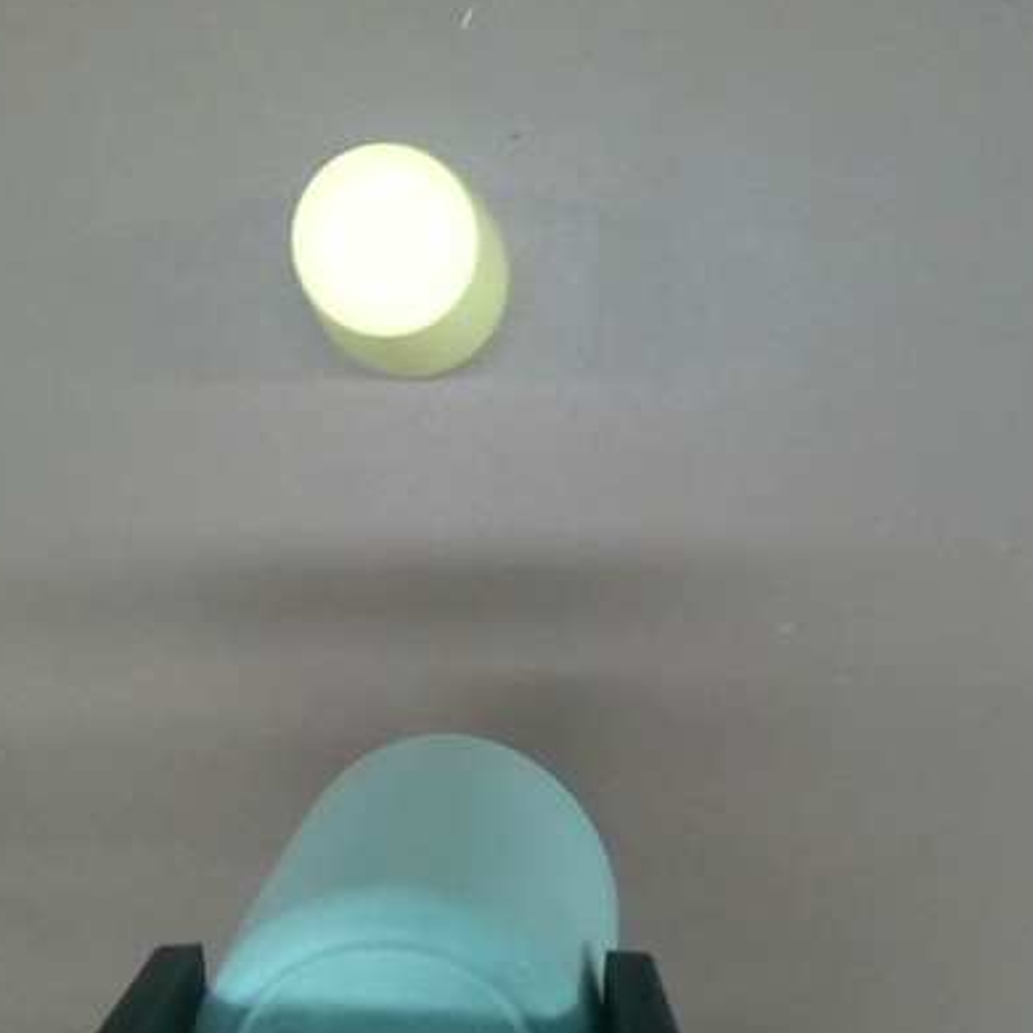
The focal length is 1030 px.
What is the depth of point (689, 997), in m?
0.45
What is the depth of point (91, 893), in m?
0.44
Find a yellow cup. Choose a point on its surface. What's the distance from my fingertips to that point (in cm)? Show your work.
Where the fingertips would meet: pixel (410, 999), depth ~ 16.4 cm
Yellow cup: pixel (395, 252), depth ~ 30.7 cm
Forward = object depth - fingertip depth = 30.7 - 16.4 = 14.3 cm
Right of the fingertips ~ -1.4 cm
Down from the fingertips ~ -17.2 cm
Distance = sqrt(forward**2 + right**2 + down**2) = sqrt(14.3**2 + (-1.4)**2 + (-17.2)**2) = 22.4 cm
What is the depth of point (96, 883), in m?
0.44
